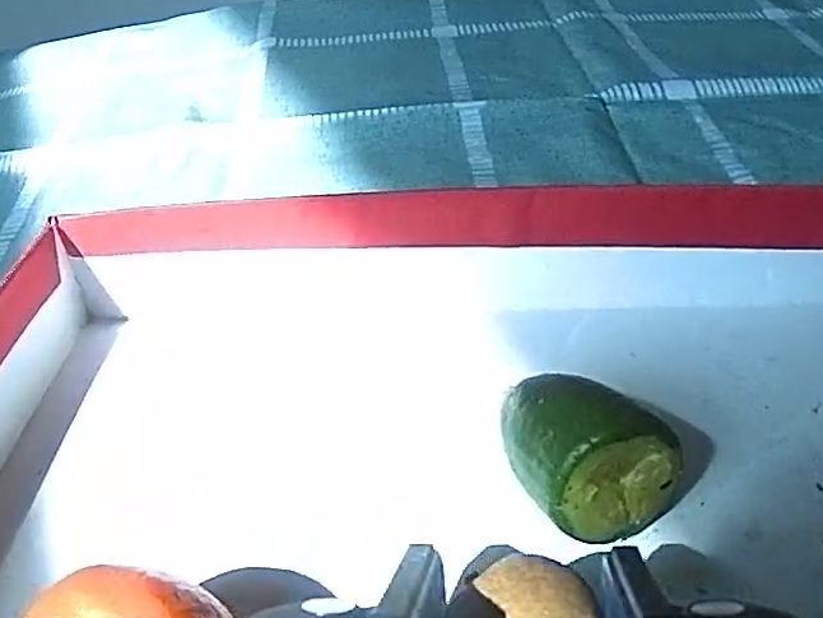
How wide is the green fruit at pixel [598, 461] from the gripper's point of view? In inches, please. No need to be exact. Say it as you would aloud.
One inch.
